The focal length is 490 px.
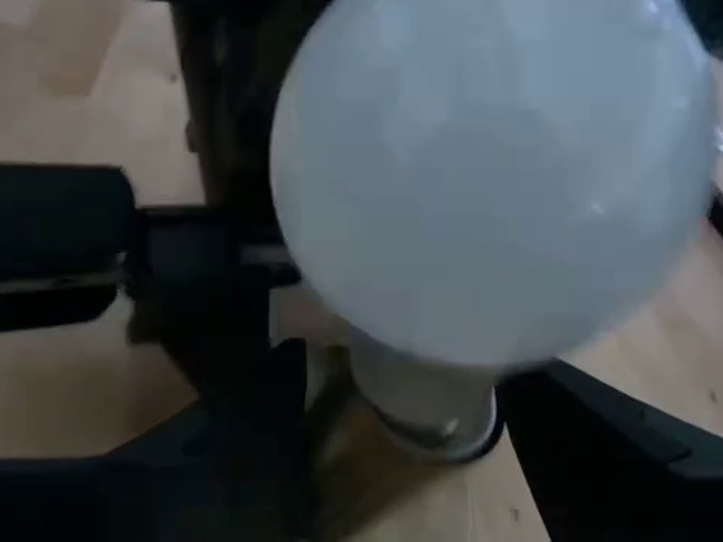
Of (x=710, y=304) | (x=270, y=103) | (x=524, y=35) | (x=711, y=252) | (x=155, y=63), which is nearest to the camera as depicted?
(x=524, y=35)

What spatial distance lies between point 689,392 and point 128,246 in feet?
0.986

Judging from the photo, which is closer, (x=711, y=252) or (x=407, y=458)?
(x=407, y=458)

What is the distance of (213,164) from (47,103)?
0.159 meters

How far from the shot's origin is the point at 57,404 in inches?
6.10

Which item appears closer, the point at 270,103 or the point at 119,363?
the point at 270,103

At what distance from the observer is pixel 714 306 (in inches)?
14.03

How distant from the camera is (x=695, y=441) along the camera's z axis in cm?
6.3

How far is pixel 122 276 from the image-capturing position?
13.1 cm

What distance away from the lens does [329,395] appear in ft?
0.408

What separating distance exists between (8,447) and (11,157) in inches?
5.26

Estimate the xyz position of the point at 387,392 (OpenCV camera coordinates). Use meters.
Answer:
(0.005, 0.024, 0.097)

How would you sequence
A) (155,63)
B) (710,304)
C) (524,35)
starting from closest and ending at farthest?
(524,35) < (155,63) < (710,304)

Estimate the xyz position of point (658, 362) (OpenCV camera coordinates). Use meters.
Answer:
(0.174, 0.053, 0.288)

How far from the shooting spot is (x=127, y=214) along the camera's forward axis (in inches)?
4.68

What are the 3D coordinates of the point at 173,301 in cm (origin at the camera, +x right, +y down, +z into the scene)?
(-4.7, 0.8, 12.2)

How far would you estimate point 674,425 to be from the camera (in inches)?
2.65

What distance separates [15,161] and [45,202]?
0.443 feet

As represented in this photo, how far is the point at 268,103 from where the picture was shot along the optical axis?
0.130 m

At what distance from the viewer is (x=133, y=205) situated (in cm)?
12.0

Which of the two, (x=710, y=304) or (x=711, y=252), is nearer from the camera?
(x=710, y=304)

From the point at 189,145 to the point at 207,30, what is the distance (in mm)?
112
